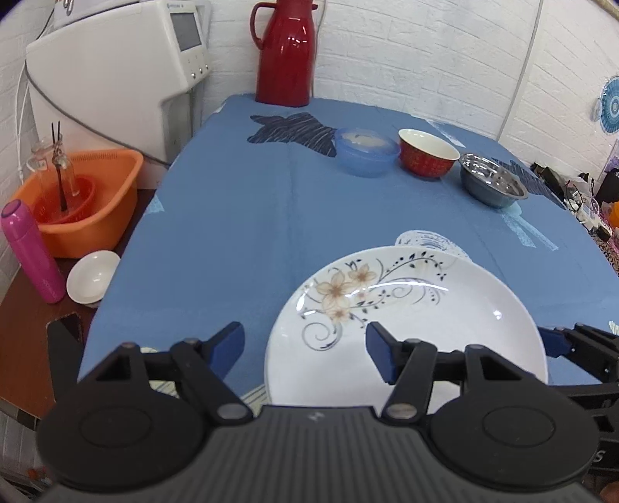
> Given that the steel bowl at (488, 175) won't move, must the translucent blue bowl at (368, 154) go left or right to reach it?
right
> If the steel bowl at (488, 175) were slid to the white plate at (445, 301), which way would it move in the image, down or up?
down
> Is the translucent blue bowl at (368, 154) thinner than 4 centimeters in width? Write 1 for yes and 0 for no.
0
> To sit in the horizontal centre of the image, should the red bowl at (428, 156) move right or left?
left
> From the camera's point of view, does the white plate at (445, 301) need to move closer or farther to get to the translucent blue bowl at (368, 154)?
farther
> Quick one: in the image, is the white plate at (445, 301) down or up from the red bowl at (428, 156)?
down
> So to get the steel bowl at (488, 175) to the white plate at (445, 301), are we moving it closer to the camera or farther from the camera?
closer
